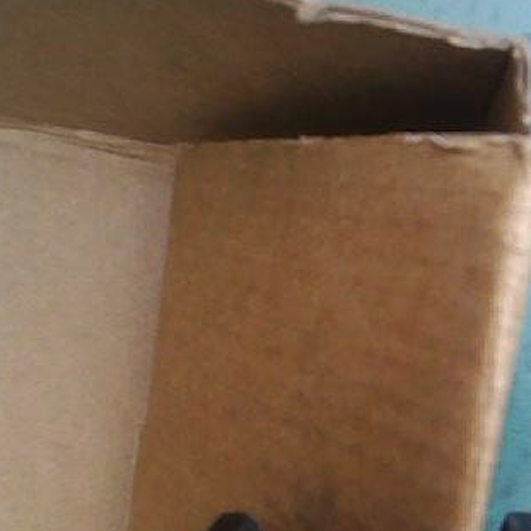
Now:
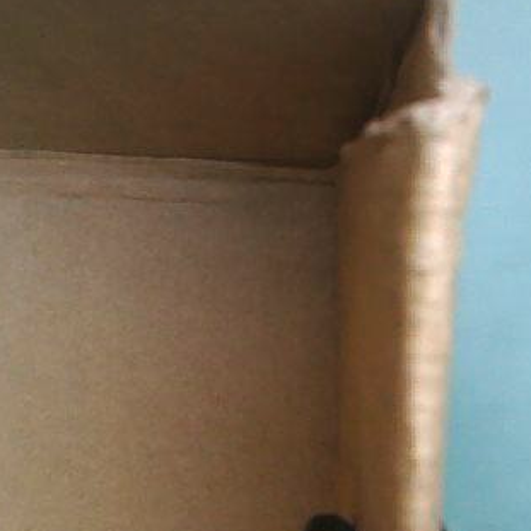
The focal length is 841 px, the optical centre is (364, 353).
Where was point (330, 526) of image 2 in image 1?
on the gripper
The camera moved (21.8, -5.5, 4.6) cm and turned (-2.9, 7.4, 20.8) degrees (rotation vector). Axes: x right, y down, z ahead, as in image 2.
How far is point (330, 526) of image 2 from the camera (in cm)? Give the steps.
Same point in image 1: it moves with the camera, so can't triangulate
Depth ≈ 11.2 cm
